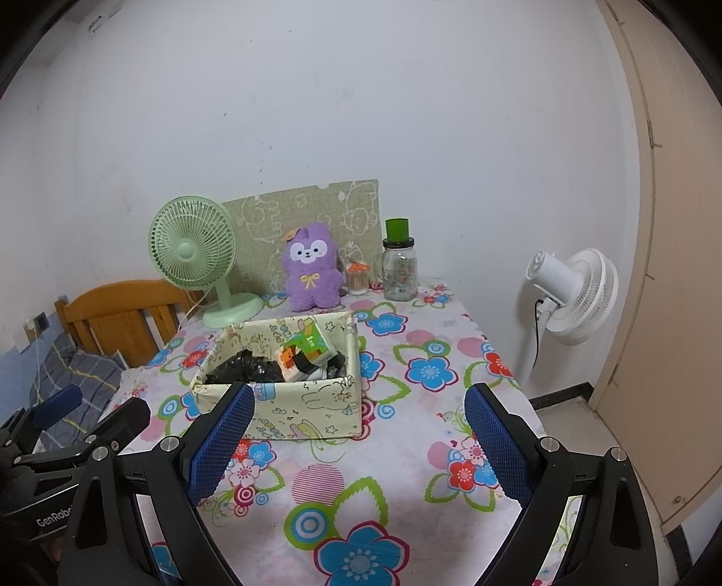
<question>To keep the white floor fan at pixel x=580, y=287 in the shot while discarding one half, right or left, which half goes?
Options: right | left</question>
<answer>left</answer>
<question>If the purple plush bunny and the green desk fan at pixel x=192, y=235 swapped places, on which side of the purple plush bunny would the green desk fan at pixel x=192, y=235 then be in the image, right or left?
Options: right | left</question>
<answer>right</answer>
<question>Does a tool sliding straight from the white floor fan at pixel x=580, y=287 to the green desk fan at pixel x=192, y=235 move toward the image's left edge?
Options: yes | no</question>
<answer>yes</answer>
